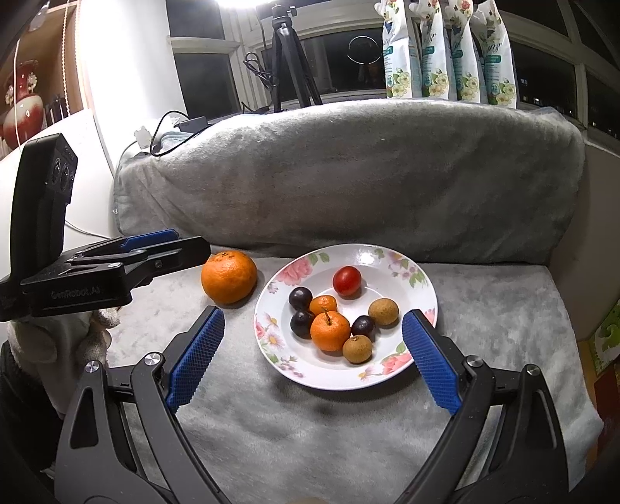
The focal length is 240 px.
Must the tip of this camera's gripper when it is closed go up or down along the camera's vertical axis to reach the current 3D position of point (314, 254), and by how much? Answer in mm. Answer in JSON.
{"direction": "up", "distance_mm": 24}

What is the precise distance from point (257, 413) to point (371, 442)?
0.326 feet

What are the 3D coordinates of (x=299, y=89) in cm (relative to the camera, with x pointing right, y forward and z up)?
(-1.8, 29.9, 22.9)

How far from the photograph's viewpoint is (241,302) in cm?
28.7

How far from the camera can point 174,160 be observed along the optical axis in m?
0.306

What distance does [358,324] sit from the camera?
8.09 inches

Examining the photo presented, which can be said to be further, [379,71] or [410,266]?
[379,71]

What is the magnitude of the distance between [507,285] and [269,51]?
1177 mm

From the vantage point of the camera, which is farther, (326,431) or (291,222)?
(291,222)

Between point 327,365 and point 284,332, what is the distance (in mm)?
55

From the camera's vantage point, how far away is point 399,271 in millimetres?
247

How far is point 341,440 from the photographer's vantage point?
13.7 centimetres

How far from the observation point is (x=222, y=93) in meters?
0.835

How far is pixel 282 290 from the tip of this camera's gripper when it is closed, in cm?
13.8

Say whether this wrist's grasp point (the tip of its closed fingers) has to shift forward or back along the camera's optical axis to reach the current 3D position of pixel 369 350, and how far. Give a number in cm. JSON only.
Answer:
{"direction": "forward", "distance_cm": 5.6}

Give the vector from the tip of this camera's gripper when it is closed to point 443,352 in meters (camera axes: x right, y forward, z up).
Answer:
(0.049, -0.055, -0.004)

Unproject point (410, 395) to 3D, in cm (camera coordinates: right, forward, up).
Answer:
(8.2, 15.6, -12.5)

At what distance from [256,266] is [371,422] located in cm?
25.6

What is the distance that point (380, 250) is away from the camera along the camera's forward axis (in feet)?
0.893

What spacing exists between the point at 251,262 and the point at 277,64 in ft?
1.043

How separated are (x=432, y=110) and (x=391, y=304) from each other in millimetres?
194

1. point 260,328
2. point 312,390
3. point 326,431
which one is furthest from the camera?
point 260,328

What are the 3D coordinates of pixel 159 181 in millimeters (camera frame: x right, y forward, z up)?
(-265, 347, 110)

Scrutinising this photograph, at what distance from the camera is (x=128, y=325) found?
27.7cm

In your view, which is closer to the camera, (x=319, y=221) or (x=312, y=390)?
(x=312, y=390)

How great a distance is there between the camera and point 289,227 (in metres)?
0.308

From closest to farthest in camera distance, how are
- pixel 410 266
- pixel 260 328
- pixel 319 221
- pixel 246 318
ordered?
pixel 260 328, pixel 410 266, pixel 246 318, pixel 319 221
